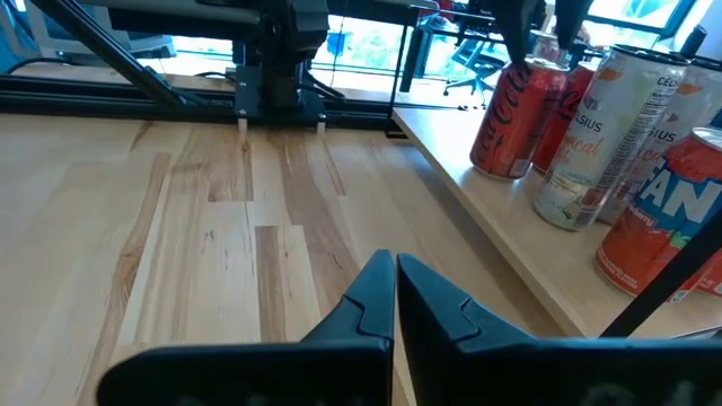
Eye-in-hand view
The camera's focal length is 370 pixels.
Counting objects from the left edge of the photo, would the red can located at (530, 85) be counted before the white can located at (695, 103)?
Yes.
Starting at the white can located at (695, 103) in the picture, which horizontal direction leads toward the red can located at (530, 85), left or right?
Left.
